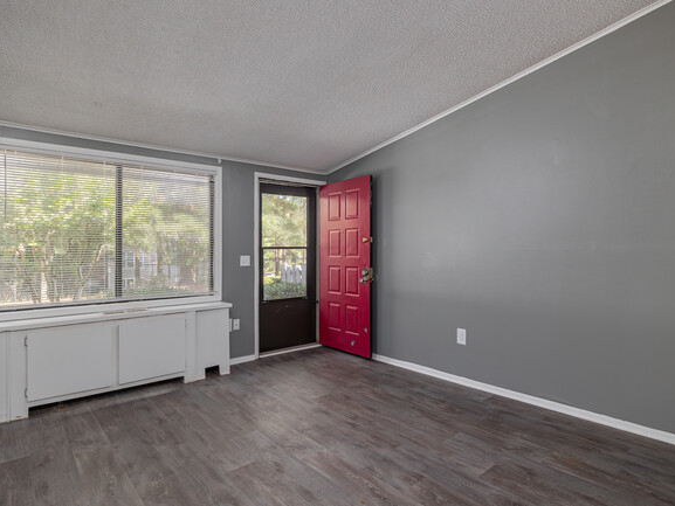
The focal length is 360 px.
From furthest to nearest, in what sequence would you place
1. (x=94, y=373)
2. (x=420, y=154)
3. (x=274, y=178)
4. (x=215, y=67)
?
(x=274, y=178), (x=420, y=154), (x=94, y=373), (x=215, y=67)

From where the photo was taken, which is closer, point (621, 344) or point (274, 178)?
point (621, 344)

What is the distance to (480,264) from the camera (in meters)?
3.26

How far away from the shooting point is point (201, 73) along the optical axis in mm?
2492

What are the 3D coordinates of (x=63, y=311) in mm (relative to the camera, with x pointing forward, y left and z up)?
(3265, 2481, -530)

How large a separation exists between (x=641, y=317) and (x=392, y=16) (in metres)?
2.53

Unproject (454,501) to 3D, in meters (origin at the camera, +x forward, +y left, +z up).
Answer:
(1.79, -0.59, -1.25)

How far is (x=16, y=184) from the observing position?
3103 mm

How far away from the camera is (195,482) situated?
199 cm

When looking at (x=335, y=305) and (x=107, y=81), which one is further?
(x=335, y=305)

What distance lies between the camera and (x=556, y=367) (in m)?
2.78

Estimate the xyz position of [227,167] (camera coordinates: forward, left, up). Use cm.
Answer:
(419, 128, 100)

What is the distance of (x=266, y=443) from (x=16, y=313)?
2.48 meters

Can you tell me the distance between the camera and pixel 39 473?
6.85 ft

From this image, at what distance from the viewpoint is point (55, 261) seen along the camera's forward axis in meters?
3.26

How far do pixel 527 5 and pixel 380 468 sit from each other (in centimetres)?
287

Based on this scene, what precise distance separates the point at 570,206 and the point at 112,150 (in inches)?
162

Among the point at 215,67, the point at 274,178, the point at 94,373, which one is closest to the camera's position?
the point at 215,67

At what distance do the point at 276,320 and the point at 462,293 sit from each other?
2.39 meters

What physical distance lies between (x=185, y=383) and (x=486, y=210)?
3304 millimetres

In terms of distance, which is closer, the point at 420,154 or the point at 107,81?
the point at 107,81

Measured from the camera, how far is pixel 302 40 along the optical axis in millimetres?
2220

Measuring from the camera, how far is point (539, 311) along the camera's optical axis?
9.43 ft
